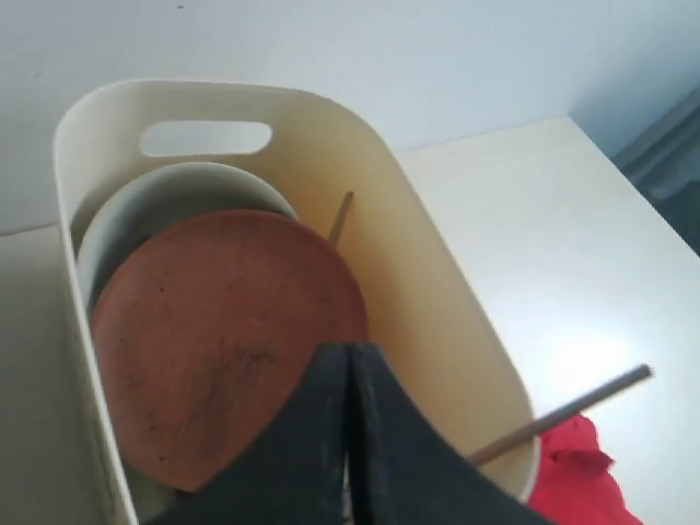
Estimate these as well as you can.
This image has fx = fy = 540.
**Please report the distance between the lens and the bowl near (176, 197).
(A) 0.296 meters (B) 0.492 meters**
A

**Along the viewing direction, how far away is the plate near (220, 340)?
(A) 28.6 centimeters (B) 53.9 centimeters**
A

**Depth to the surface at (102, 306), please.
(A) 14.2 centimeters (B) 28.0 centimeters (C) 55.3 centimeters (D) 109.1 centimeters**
B

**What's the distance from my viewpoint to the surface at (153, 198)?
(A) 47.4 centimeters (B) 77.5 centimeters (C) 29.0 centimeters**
C

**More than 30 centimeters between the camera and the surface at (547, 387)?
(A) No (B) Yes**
B

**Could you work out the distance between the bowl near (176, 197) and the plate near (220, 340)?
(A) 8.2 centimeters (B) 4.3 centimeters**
A

